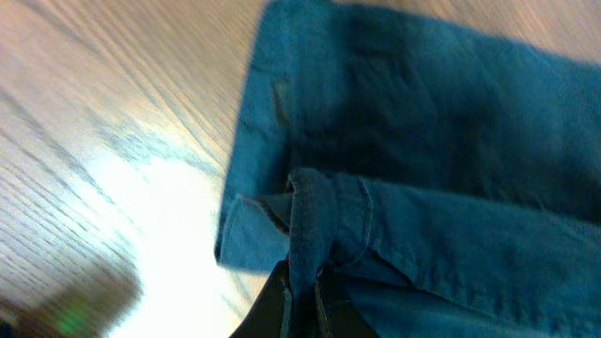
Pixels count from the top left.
I need the actual distance from the spot at pixel (x=193, y=181) to the spot at pixel (x=93, y=71), not the on-screen one. [cm] A rough figure will do. Answer in a sentence.
It comes to 11 centimetres.

Does the gap between the lens and the spot at pixel (x=269, y=186) exceed 37 centimetres? Yes or no?
no

How much deeper does the spot at pixel (x=469, y=19) sit in the image than the spot at pixel (x=14, y=109), in cm? A rough figure will do. Tell me briefly.
By about 7 centimetres.

